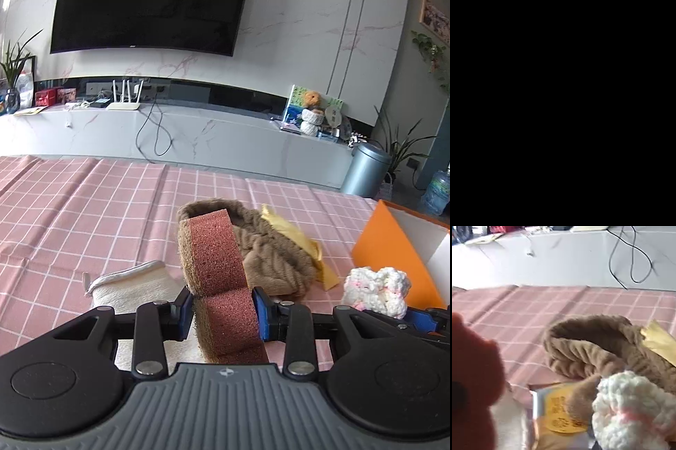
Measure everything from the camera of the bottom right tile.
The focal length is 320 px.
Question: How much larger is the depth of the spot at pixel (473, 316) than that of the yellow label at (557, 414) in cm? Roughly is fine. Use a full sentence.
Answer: Measured from the camera, the spot at pixel (473, 316) sits behind the yellow label at (557, 414) by 32 cm.

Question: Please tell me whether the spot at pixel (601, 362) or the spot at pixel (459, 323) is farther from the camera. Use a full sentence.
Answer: Between the spot at pixel (601, 362) and the spot at pixel (459, 323), the one lying at greater depth is the spot at pixel (601, 362).

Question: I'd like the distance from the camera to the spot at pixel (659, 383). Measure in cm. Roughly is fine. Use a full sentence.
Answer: In camera coordinates, the spot at pixel (659, 383) has a depth of 30 cm.

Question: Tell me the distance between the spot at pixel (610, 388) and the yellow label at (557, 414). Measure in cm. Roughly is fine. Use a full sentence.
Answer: The vector from the spot at pixel (610, 388) to the yellow label at (557, 414) has a length of 19 cm.

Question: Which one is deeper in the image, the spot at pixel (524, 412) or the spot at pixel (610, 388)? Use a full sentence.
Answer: Between the spot at pixel (610, 388) and the spot at pixel (524, 412), the more distant from the lens is the spot at pixel (524, 412).

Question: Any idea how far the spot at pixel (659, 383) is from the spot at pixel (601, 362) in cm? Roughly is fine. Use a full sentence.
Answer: The actual distance between the spot at pixel (659, 383) and the spot at pixel (601, 362) is close to 6 cm.

